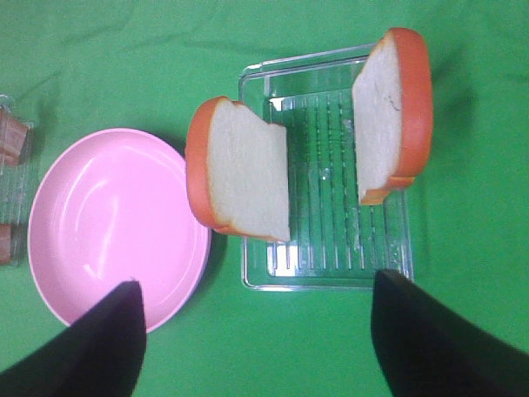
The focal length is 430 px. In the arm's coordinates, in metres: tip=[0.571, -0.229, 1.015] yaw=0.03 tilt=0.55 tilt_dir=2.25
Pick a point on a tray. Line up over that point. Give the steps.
Tray: at (344, 239)
Where the gripper would land: (353, 249)
Error right in the image ~ -0.008 m
Error up in the image ~ 0.008 m
Image right, in the arm's axes = (cos(yaw), sin(yaw)) = (cos(0.03), sin(0.03)) = (1.000, 0.030)
Image up, in the arm's axes = (-sin(yaw), cos(yaw)) = (-0.030, 1.000)
Move = error right * image right + error up * image up = -0.008 * (1.000, 0.030) + 0.008 * (-0.030, 1.000) = (-0.008, 0.008) m
Target = tip + move = (0.571, -0.229) + (-0.008, 0.008) = (0.563, -0.221) m
Length of the move = sqrt((-0.008)**2 + 0.008**2) = 0.011 m
Lined up before moving (within 0.02 m)? 0.011 < 0.02, so yes
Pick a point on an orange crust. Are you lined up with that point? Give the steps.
Orange crust: at (413, 61)
Where the gripper would land: (353, 249)
Error right in the image ~ 0.048 m
Error up in the image ~ 0.122 m
Image right, in the arm's axes = (cos(yaw), sin(yaw)) = (cos(0.03), sin(0.03)) = (1.000, 0.030)
Image up, in the arm's axes = (-sin(yaw), cos(yaw)) = (-0.030, 1.000)
Move = error right * image right + error up * image up = 0.048 * (1.000, 0.030) + 0.122 * (-0.030, 1.000) = (0.044, 0.123) m
Target = tip + move = (0.571, -0.229) + (0.044, 0.123) = (0.615, -0.106) m
Length of the move = sqrt(0.044**2 + 0.123**2) = 0.131 m
Lined up (within 0.02 m)? 0.131 >= 0.02, so no
